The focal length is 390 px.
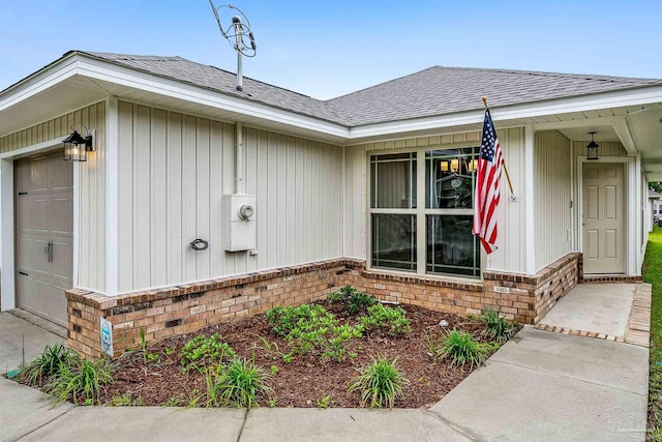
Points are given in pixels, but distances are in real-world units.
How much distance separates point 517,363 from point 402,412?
1482 millimetres

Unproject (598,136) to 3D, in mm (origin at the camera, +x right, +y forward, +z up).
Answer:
(4569, 6590, 1449)

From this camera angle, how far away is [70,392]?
292 centimetres

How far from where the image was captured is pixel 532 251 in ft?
15.4

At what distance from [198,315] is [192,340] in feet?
1.24

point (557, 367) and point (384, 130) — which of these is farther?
point (384, 130)

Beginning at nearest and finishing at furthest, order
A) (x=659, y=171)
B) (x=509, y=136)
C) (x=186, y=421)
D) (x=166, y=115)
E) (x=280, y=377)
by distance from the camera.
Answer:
(x=186, y=421)
(x=280, y=377)
(x=166, y=115)
(x=509, y=136)
(x=659, y=171)

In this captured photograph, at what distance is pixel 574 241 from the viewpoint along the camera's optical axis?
23.0 feet

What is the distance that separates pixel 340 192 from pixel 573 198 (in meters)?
4.24

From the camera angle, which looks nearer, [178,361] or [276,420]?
[276,420]

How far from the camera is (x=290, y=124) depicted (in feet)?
16.1

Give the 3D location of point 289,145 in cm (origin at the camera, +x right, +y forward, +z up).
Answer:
(-59, 539, 106)

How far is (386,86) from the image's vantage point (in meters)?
8.02

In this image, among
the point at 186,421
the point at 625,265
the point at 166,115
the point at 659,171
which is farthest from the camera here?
the point at 659,171

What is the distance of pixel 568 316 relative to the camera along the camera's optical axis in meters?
4.95

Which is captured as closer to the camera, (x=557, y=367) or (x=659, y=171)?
(x=557, y=367)

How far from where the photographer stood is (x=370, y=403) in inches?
110

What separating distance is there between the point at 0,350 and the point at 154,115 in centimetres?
296

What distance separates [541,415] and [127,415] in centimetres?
282

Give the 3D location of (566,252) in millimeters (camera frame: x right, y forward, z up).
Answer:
(4040, 6621, -533)

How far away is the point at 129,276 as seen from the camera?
3695 millimetres

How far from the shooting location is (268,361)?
3504 mm

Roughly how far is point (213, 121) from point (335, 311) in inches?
113
